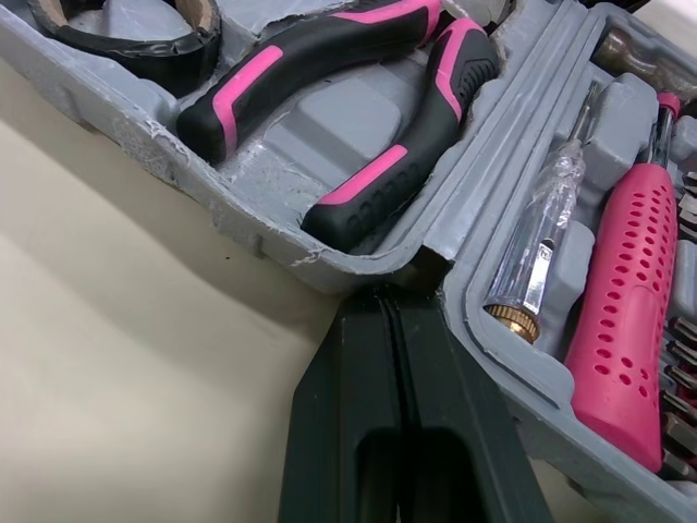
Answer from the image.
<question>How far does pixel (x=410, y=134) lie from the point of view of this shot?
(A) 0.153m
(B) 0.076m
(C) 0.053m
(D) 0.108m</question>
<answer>D</answer>
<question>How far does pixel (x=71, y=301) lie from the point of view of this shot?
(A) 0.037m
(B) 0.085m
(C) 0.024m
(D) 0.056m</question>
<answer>B</answer>
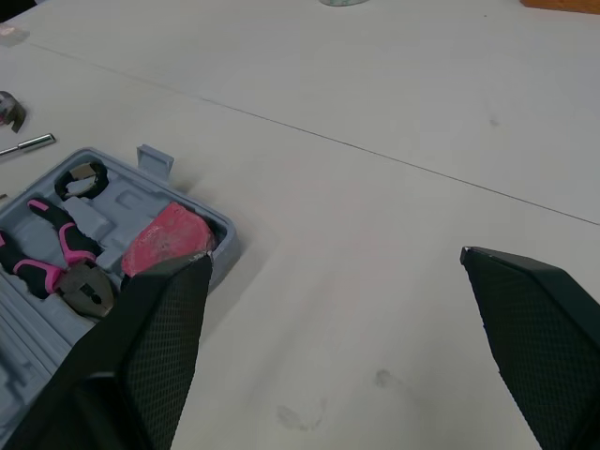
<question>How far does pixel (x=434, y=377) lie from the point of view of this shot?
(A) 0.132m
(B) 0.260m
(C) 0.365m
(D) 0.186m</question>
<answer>D</answer>
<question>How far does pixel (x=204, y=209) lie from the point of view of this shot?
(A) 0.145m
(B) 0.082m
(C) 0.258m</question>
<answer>C</answer>
